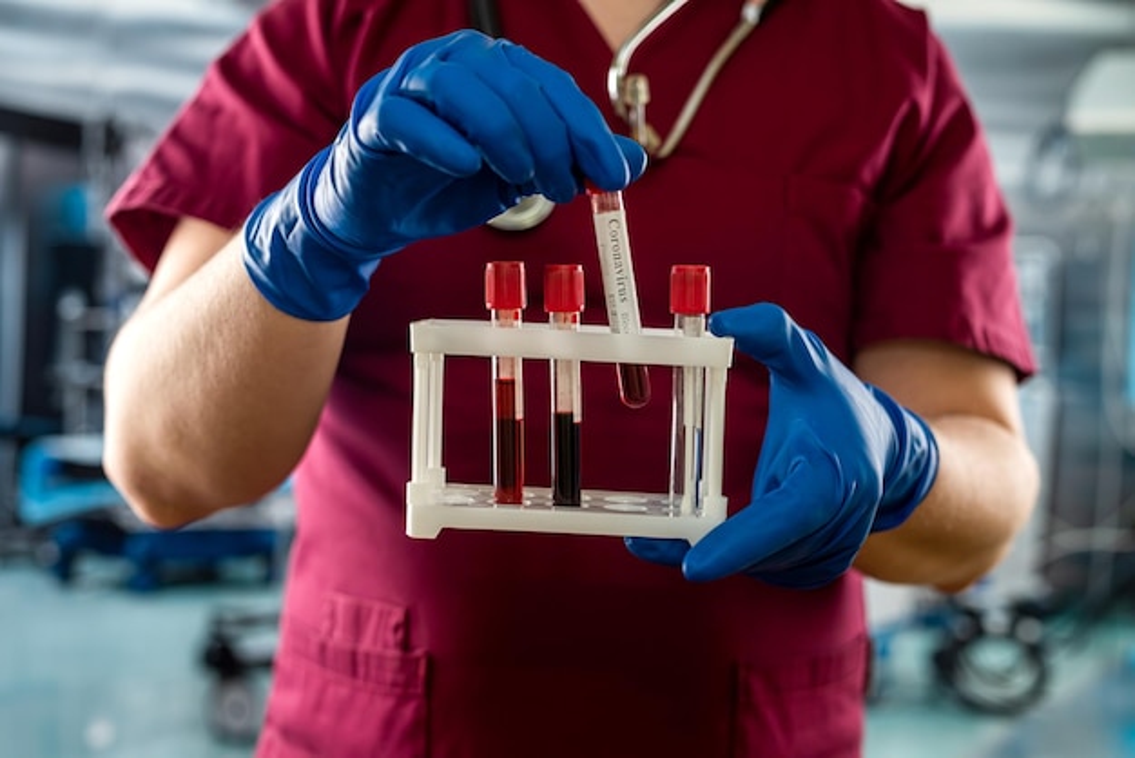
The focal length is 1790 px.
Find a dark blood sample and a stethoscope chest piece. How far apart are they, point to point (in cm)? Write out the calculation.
Dark blood sample: pixel (566, 461), depth ≈ 80.5 cm
Stethoscope chest piece: pixel (524, 214), depth ≈ 88.6 cm
Gap across the image ≈ 12.0 cm
Depth gap = 88.6 − 80.5 = 8.1 cm
Distance = √(gap across the image² + depth gap²) = √(12.0² + 8.1²) = 14.5 cm
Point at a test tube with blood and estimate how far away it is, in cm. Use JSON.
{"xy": [688, 387], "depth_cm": 81.5}
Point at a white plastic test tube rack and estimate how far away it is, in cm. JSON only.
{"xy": [537, 501], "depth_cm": 80.8}
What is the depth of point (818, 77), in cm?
95.0
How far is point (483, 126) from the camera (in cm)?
72.9
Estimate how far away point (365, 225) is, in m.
0.76
